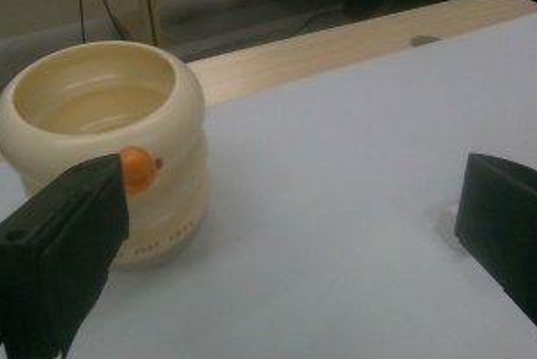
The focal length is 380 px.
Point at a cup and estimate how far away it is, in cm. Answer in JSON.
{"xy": [103, 142], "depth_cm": 16.7}
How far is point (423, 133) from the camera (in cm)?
32.4
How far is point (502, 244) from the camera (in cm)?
8.1
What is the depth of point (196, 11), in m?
1.872
